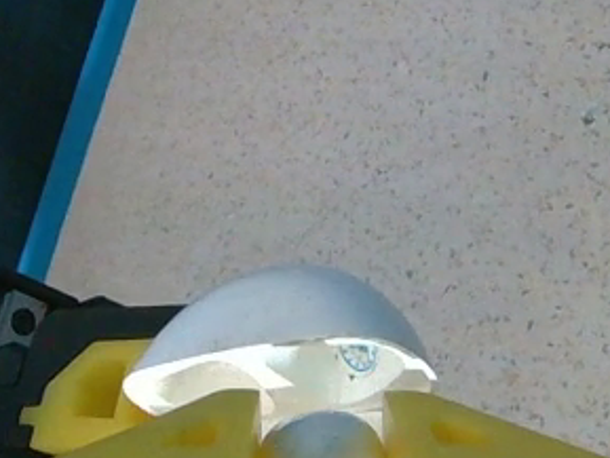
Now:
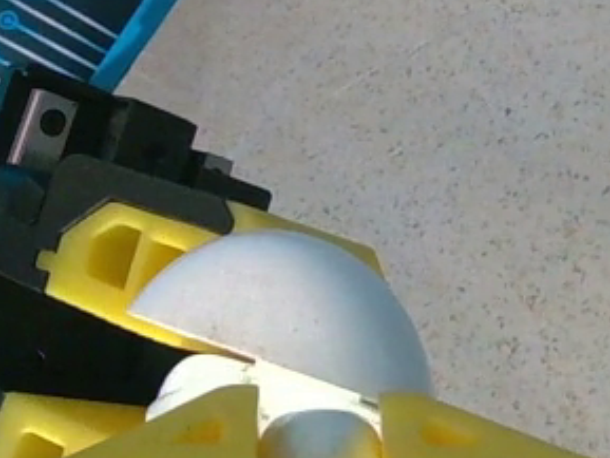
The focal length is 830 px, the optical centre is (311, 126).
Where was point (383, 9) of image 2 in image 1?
[257, 206]
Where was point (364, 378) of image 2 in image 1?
moved
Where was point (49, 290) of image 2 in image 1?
moved
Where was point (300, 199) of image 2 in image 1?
hidden
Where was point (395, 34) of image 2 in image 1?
[277, 228]
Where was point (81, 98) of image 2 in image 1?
moved
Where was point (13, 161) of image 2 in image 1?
moved
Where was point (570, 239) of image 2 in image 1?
[516, 386]
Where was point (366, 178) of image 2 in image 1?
hidden
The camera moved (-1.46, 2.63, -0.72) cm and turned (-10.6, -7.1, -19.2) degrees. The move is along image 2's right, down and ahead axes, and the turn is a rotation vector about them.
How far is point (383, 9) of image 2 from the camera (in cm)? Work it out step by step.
Same point in image 1: (257, 206)
Lens distortion: small
With the camera's turn undone = (257, 206) rotated by (10.6, 7.1, 19.2) degrees = (361, 50)
Shift in y = 50 - 9 = 41 px
Pixels from centre = 50 - 126 = -76 px
Depth = (focal length * move down - pixels from centre * move ahead) / shift = (830 * 2.63 - (-76) * (-0.72)) / 41 = (2182.9 - 54.72) / 41 = 2128.18 / 41 = 51.9 cm
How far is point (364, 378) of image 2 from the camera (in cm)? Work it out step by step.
Same point in image 1: it moved, so can't triangulate
Depth: about 9.6 cm
